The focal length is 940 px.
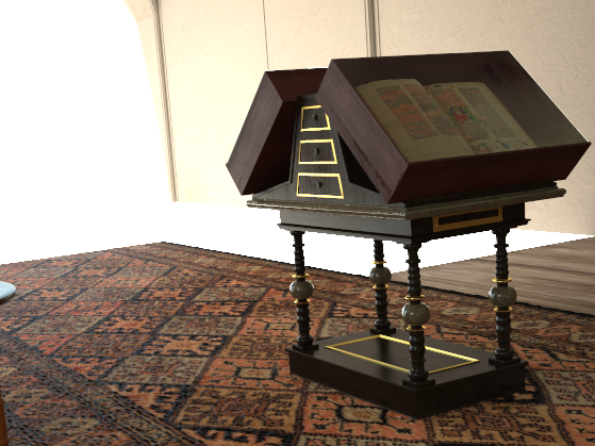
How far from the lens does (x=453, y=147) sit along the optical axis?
4.83 metres

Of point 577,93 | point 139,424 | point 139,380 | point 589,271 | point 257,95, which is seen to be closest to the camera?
point 139,424

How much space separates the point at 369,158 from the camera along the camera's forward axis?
15.9 ft

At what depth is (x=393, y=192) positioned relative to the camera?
15.5ft

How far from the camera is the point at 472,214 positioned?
520 cm

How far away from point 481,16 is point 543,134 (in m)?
8.15

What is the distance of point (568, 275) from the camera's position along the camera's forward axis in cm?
921

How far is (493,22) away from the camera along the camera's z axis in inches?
502

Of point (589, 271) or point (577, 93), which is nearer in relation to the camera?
point (589, 271)

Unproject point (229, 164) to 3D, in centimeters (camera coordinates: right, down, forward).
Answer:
(-44, -38, 615)

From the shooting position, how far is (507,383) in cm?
544

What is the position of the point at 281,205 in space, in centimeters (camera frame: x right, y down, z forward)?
(-10, -10, 577)

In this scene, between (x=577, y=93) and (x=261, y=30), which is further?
(x=261, y=30)

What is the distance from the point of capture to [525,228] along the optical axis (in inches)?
498

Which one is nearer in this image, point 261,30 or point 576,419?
point 576,419

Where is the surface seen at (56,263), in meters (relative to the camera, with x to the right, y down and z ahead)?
(-3.23, 0.54, 12.52)

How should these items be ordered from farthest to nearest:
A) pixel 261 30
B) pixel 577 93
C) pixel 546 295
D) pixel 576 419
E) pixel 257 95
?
pixel 261 30, pixel 577 93, pixel 546 295, pixel 257 95, pixel 576 419

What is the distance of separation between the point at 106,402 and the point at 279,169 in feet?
6.01

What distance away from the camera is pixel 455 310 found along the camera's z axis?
7.84 metres

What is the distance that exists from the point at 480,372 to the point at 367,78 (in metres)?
1.75

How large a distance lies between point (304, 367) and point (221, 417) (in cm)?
86

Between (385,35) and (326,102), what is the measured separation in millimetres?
9867

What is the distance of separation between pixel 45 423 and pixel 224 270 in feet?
17.9
